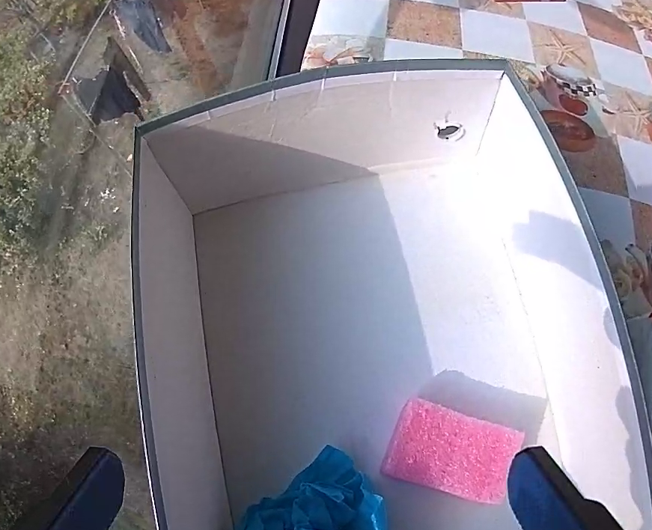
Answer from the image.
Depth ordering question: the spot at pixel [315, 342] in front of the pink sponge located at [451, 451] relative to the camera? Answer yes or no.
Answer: no
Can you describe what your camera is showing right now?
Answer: I see the inside of an open white box holding a pink sponge and a crumpled blue plastic item, with a patterned checkered surface on one side and a view of the ground outdoors on the other.
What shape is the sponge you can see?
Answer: A rectangular block.
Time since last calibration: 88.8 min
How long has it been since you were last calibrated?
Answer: It has been 88.8 minutes since my last calibration.
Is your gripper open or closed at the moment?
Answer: My gripper is open.
